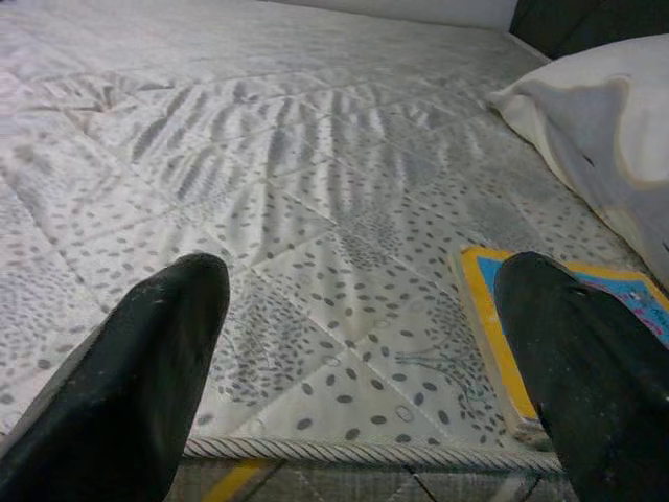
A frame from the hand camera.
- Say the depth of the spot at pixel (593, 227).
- 46.3 cm from the camera.
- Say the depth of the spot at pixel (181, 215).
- 37.4 cm from the camera.
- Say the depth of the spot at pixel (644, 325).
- 6.7 cm from the camera.
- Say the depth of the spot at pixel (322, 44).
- 92.9 cm from the camera.
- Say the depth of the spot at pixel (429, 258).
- 37.1 cm from the camera.
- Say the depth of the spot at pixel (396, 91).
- 72.6 cm from the camera.
